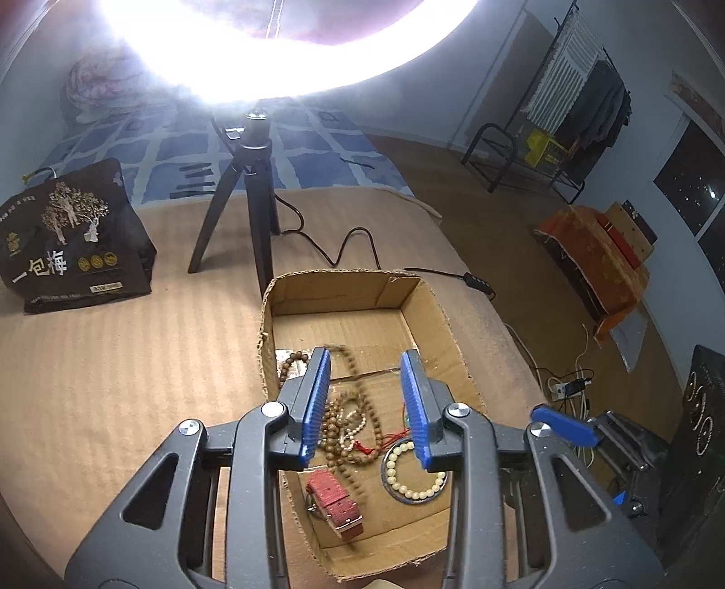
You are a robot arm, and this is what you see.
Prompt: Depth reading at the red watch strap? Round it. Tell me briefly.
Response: Close to 14 centimeters.

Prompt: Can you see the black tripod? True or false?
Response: True

